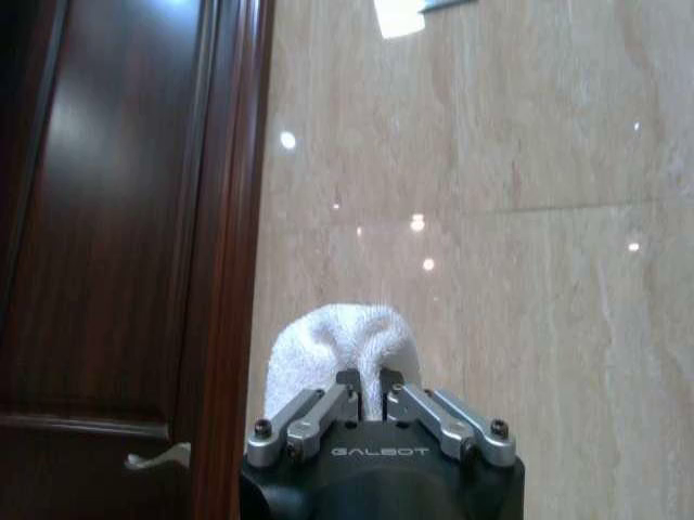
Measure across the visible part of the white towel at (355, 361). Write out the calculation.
Physical span ≈ 9.6 cm
Endpoints: (270, 359), (417, 364)
Span in the image = sqrt((417 - 270)^2 + (364 - 359)^2) = 147 px
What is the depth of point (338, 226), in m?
0.423
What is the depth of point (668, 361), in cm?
31.2
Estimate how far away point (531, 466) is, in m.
0.325
